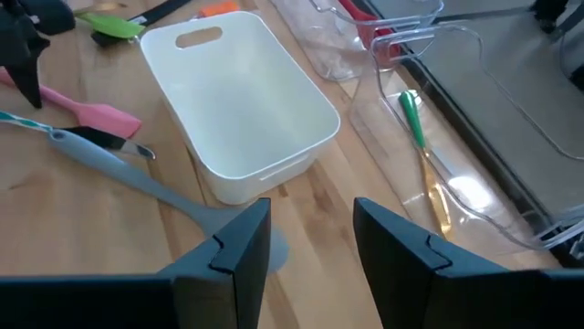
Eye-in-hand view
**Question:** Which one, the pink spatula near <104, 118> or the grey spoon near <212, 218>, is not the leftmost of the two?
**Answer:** the grey spoon

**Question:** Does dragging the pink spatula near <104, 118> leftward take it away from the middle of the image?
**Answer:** yes

